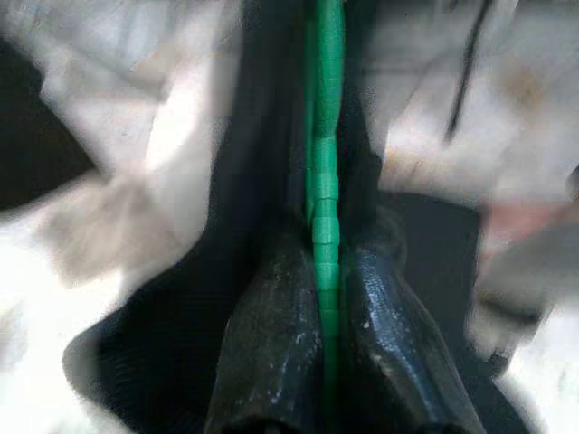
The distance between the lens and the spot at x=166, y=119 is 101.5 cm.
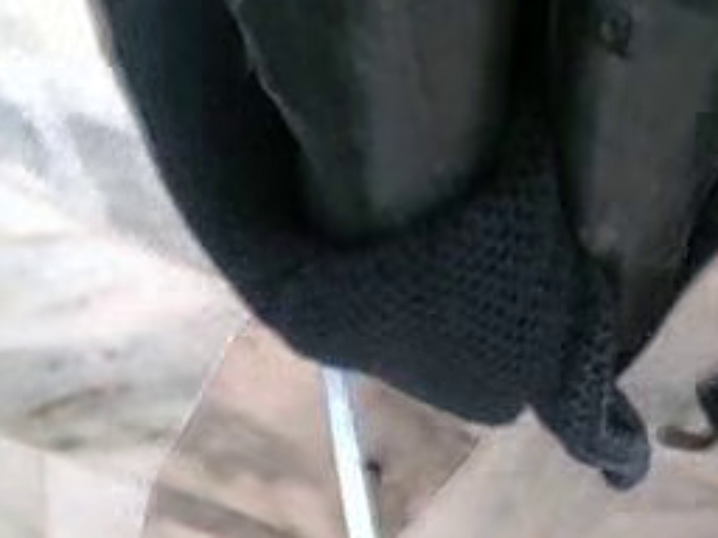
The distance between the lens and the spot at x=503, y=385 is 7.8 cm.
